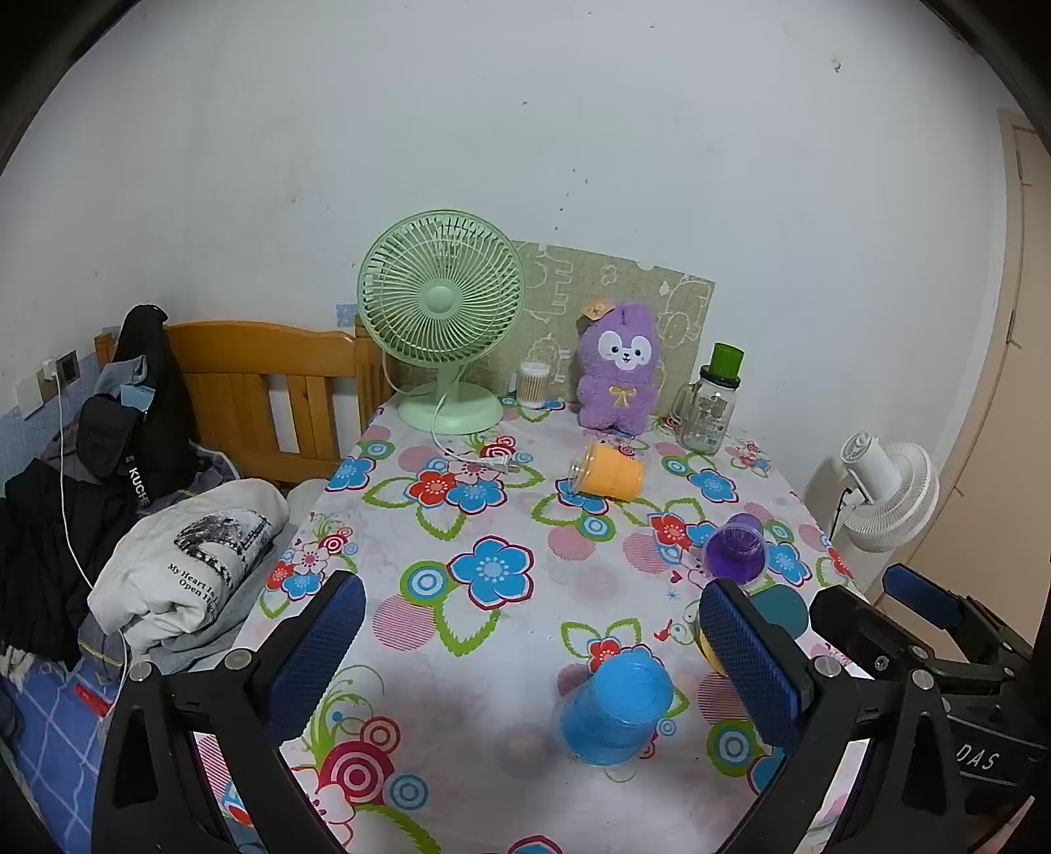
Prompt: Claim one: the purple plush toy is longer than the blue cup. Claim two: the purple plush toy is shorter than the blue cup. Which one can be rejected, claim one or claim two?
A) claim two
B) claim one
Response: A)

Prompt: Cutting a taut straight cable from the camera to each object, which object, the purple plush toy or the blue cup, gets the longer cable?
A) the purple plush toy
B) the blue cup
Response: A)

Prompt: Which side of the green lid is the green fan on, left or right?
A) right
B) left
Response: B)

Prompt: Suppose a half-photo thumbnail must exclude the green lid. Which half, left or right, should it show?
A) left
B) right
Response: A)

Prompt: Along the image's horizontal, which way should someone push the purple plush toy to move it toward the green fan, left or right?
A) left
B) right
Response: A)

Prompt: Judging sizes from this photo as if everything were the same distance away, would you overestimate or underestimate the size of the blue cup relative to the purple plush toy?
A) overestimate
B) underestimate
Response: A)

